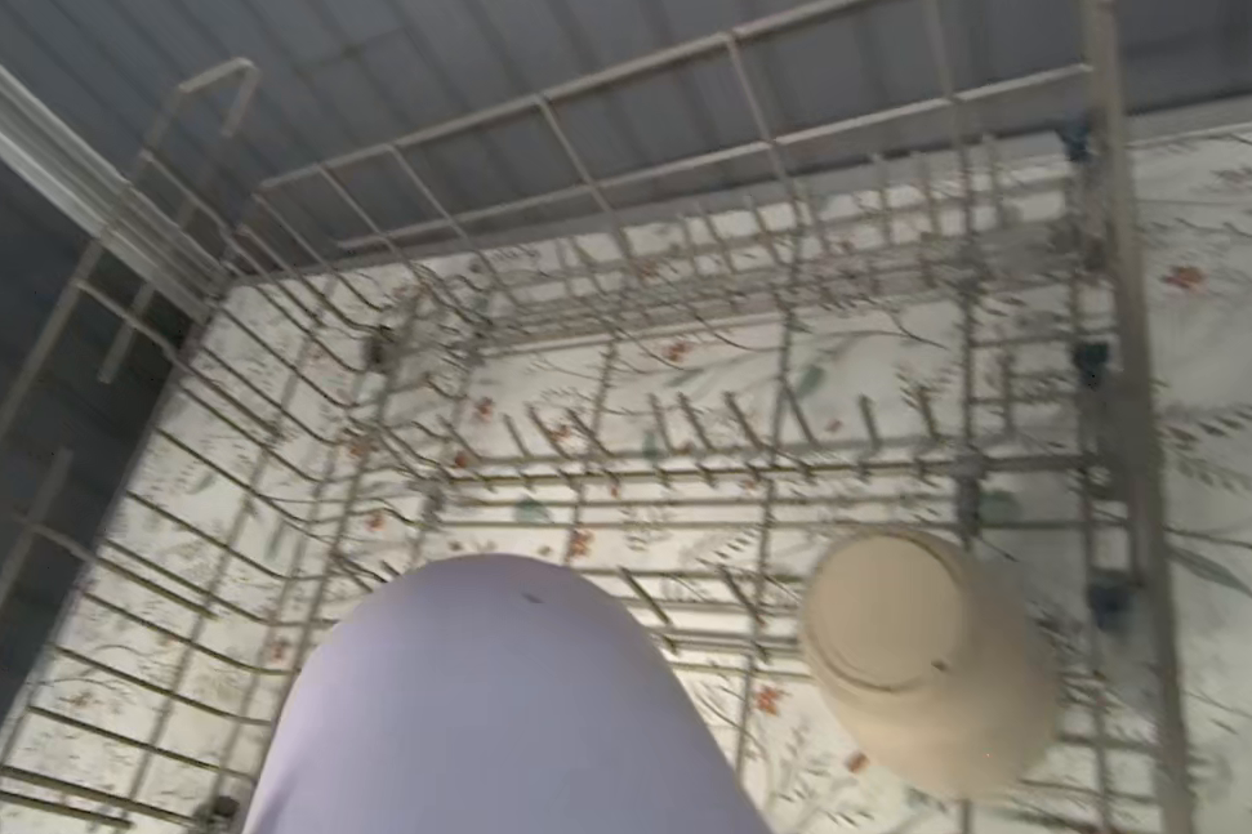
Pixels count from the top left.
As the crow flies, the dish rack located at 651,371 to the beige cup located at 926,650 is 32 cm.
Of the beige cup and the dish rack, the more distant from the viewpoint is the dish rack.
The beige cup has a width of 7 cm.
